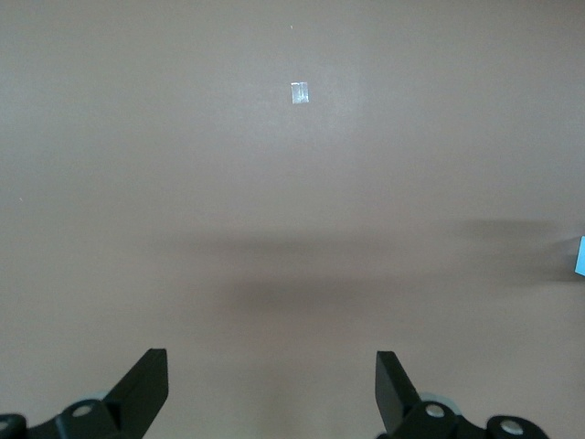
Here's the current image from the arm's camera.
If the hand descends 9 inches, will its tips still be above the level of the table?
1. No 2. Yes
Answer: 2
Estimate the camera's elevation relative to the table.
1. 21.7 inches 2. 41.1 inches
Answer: 1
